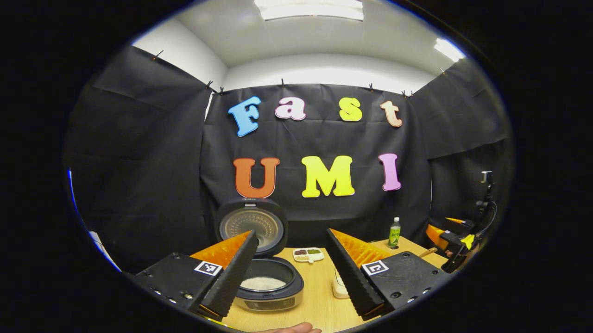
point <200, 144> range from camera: 0.901 metres
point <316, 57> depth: 1.535 metres
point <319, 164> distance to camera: 0.957 metres
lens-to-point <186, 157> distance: 0.773 metres
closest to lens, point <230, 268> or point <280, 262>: point <230, 268>
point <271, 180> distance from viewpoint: 0.943 metres
